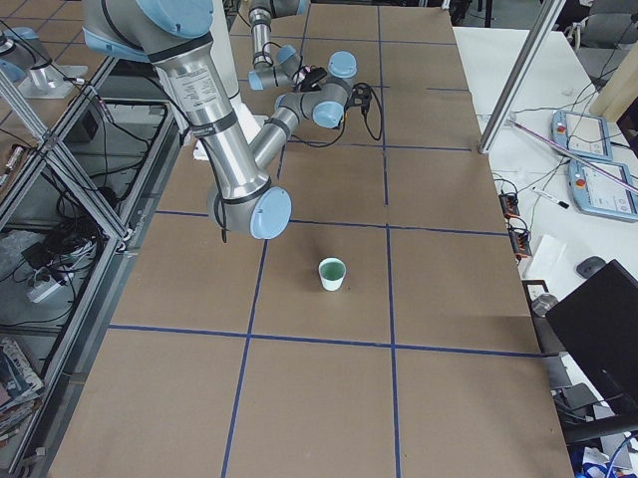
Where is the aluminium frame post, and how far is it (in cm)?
(548, 17), 101.6 cm
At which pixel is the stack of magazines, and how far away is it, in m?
(21, 387), 1.523 m
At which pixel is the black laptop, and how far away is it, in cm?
(597, 326), 83.0 cm
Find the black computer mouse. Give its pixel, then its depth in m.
(590, 265), 1.222 m
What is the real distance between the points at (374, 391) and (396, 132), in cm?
101.3
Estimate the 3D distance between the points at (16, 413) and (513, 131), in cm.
245.4
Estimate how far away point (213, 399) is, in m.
0.931
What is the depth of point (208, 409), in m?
0.915
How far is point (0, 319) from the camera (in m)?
1.798
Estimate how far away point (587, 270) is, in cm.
121.6
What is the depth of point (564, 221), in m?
1.389
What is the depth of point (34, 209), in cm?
219.8
